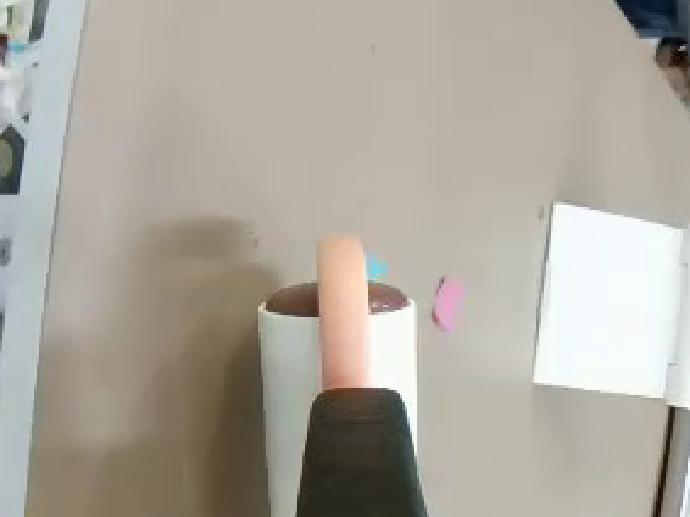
sensor-to-point (647, 167) distance	68.1 centimeters
range to point (257, 288)	27.4 centimeters
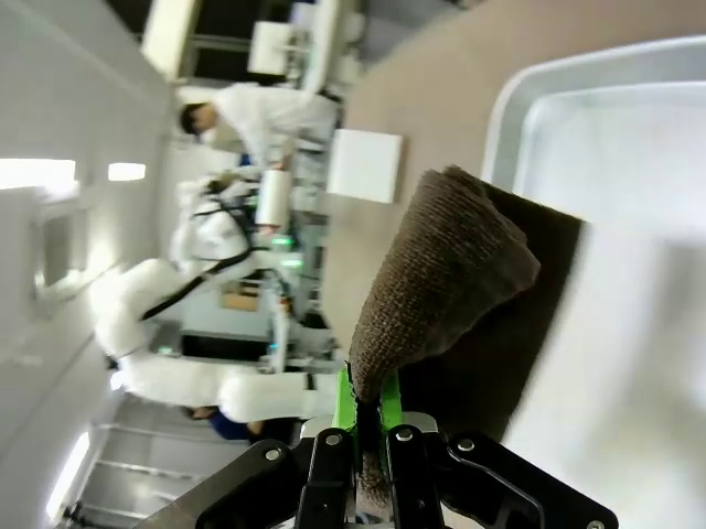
sensor-to-point (170, 109) distance	517.0 centimeters
range to point (161, 222)	531.7 centimeters
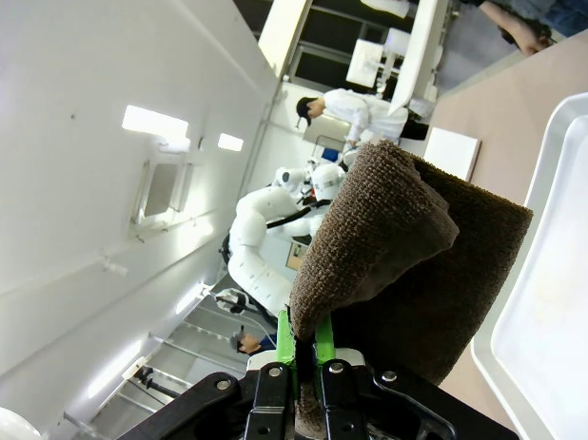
sensor-to-point (5, 293) distance	147.0 centimeters
range to point (26, 97)	132.6 centimeters
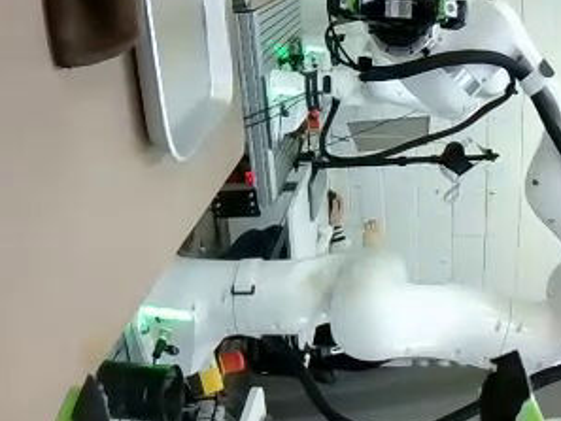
sensor-to-point (201, 406) distance	116.0 centimeters
range to point (509, 178)	366.2 centimeters
